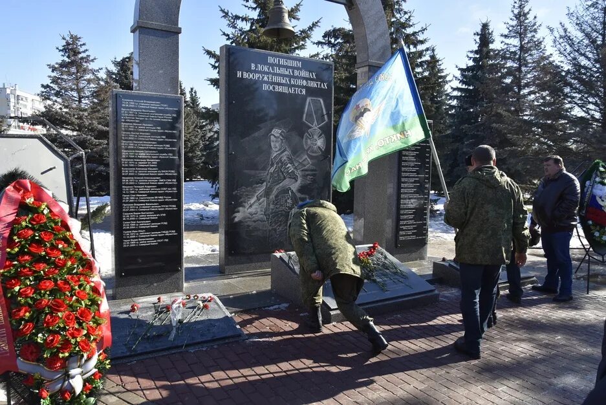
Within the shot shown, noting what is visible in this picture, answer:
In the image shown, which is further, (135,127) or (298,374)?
(135,127)

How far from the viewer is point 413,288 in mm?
6012

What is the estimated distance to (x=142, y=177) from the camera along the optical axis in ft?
18.8

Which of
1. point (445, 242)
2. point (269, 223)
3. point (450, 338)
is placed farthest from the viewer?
point (445, 242)

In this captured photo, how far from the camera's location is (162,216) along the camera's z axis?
19.4 ft

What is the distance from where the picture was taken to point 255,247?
7.57m

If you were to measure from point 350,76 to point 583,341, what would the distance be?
38.6ft

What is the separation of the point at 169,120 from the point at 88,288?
3.32 metres

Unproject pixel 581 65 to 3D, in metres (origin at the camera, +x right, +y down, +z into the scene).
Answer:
(12.90, -6.33, 20.23)

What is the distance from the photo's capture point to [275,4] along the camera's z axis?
23.8 feet

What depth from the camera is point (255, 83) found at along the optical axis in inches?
287

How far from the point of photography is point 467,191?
433 centimetres

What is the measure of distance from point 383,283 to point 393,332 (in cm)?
98

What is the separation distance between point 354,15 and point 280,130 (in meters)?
2.66

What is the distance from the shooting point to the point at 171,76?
6.00m

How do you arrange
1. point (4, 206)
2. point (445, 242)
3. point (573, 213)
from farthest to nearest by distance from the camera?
point (445, 242), point (573, 213), point (4, 206)

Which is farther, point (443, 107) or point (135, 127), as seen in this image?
point (443, 107)

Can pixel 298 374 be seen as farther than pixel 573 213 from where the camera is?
No

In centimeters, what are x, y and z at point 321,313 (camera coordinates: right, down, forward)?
(23, 134, 528)

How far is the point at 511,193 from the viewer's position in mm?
4551

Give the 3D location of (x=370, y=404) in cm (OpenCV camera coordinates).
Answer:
(54, 161, 348)

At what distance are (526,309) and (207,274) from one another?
15.8 feet

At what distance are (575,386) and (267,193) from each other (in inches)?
202
